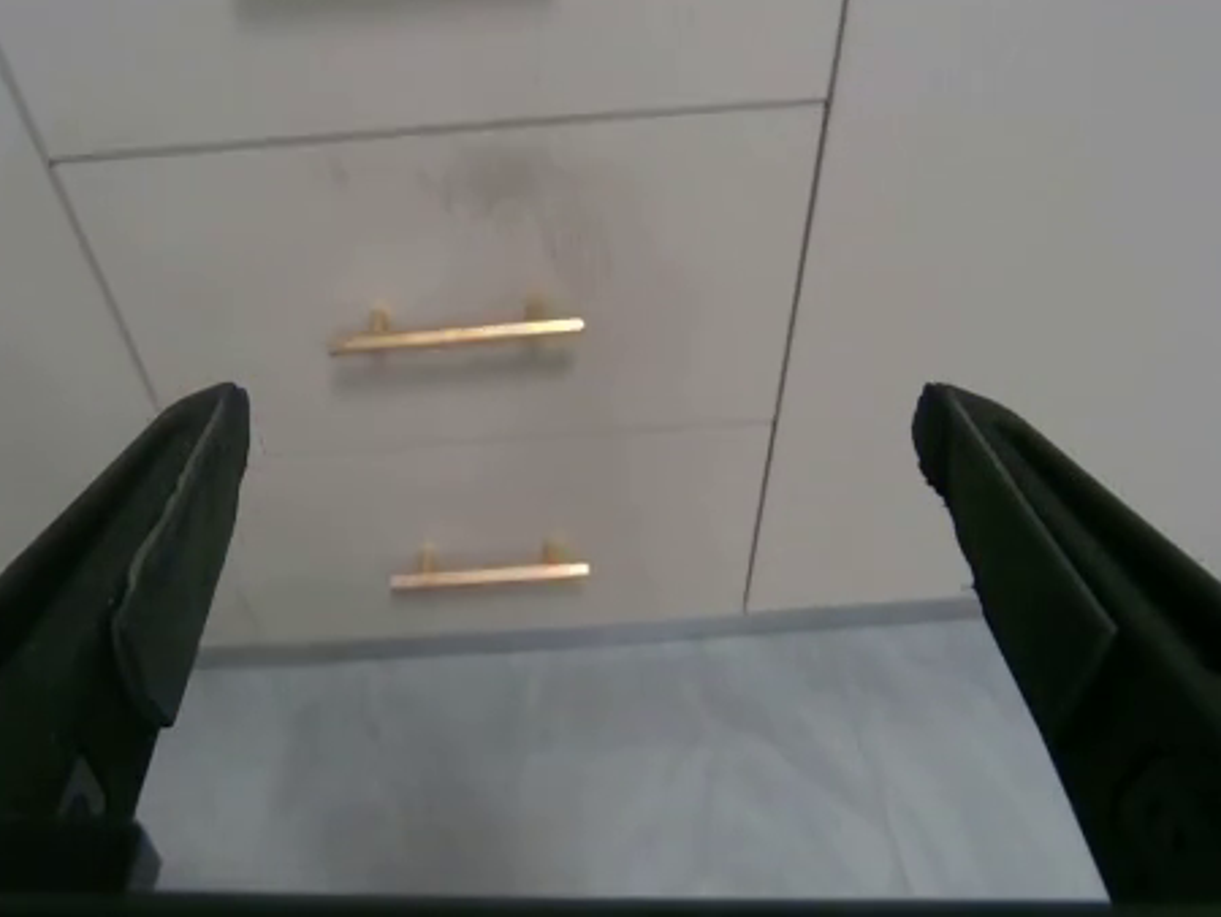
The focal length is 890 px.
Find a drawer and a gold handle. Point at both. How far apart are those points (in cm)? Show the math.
Drawer: at (180, 44), depth ≈ 41.1 cm
Gold handle: at (554, 568), depth ≈ 68.1 cm
Difference in the image plane ≈ 34.1 cm
Depth difference = 68.1 − 41.1 = 27.0 cm
Distance = √(difference in the image plane² + depth difference²) = √(34.1² + 27.0²) = 43.5 cm
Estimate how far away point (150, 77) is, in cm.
42.0
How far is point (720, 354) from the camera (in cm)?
56.8
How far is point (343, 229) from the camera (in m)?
0.486
